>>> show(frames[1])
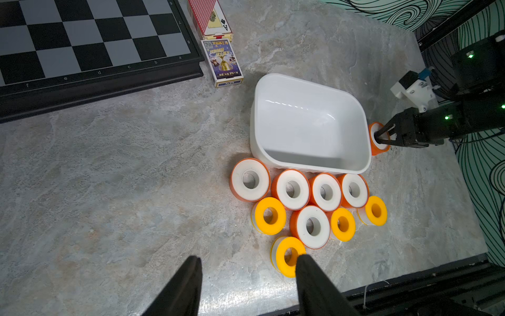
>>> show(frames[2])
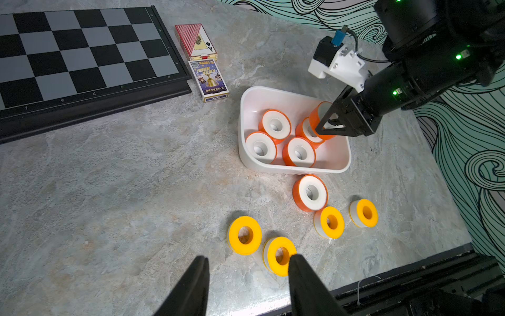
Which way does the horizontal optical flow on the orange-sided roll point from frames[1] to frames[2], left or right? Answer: left
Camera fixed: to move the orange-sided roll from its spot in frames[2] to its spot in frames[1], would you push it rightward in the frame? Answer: yes
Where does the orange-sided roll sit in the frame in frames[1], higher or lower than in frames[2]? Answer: lower
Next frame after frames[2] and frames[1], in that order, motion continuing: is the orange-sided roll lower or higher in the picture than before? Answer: lower
